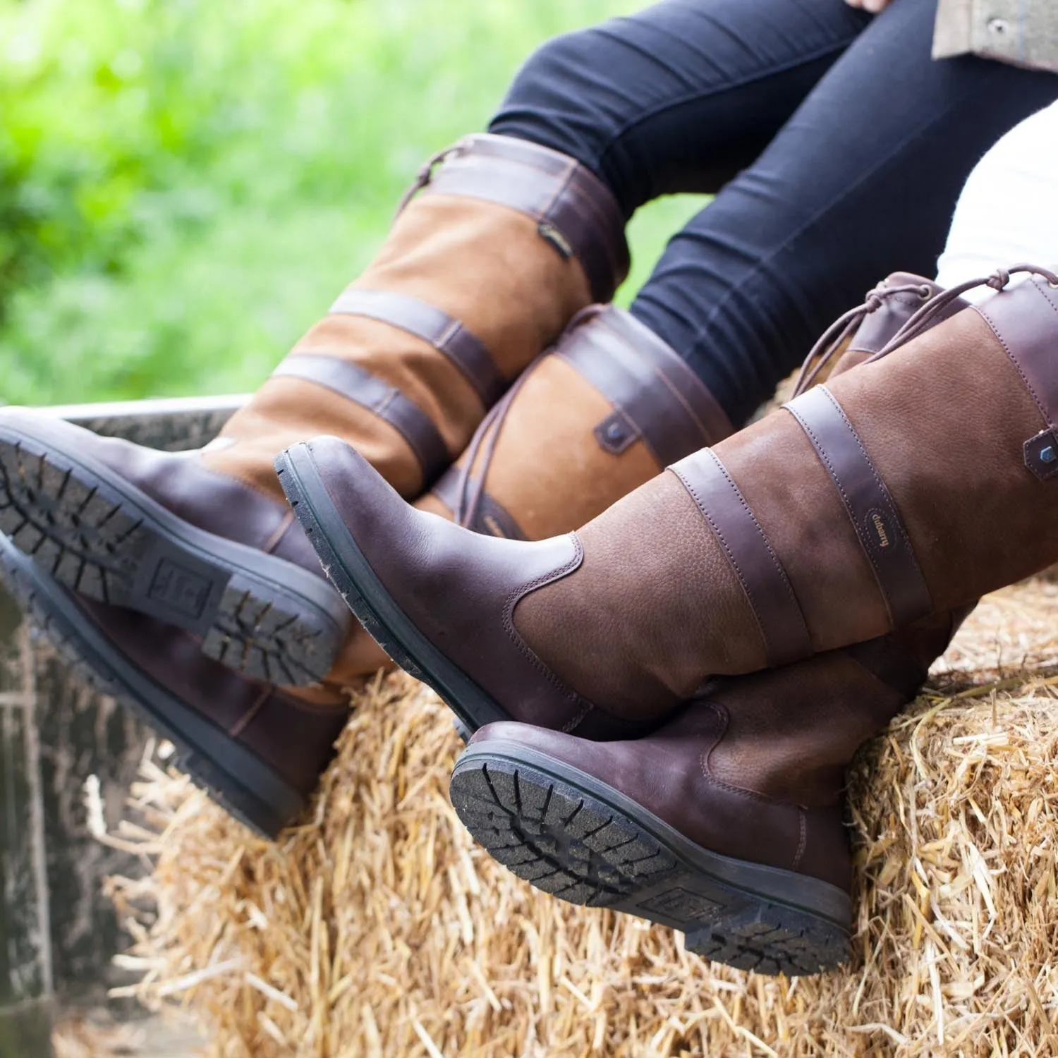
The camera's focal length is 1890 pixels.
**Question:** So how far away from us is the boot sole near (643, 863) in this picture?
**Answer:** 107.7 cm

